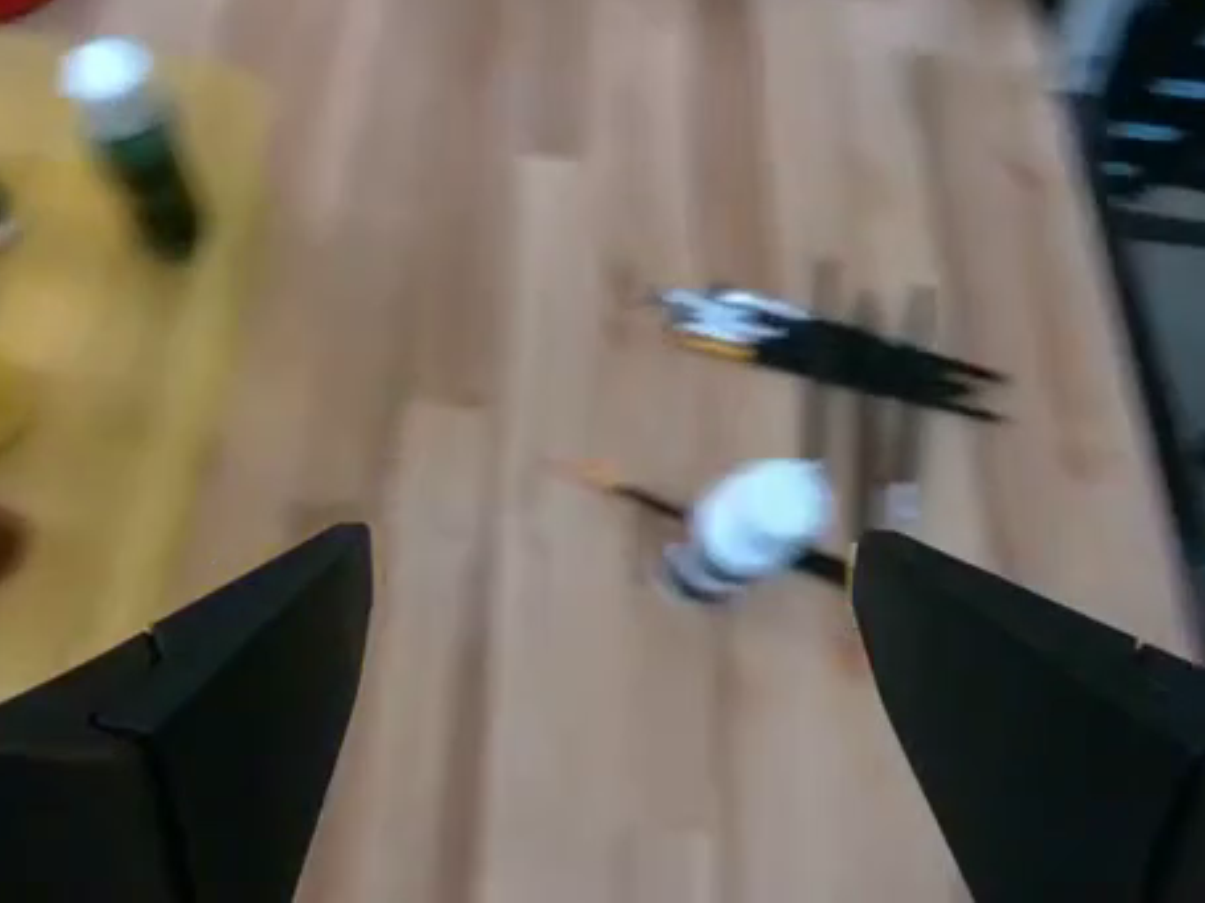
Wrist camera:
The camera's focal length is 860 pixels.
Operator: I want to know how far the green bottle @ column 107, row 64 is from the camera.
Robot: Approximately 30.0 centimeters.
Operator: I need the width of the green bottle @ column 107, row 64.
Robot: Approximately 2.9 centimeters.
